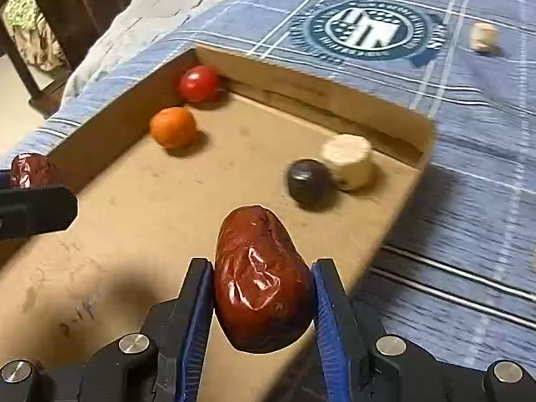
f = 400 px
Turn this photo 90° to the right: does the dark round fruit near x=309, y=181 end up below or above the red tomato near x=201, y=85?
A. above B. below
Answer:
B. below
Treated as a south-up map, would the dark round fruit near x=309, y=181 lie to the north of the red tomato near x=201, y=85?
A. yes B. no
Answer:
A. yes
Working right-to-left across the frame, which of the dark round fruit near x=309, y=181 and the red tomato near x=201, y=85 gets handled last, the dark round fruit near x=309, y=181 or the red tomato near x=201, y=85?
A. the red tomato B. the dark round fruit
Answer:
A. the red tomato
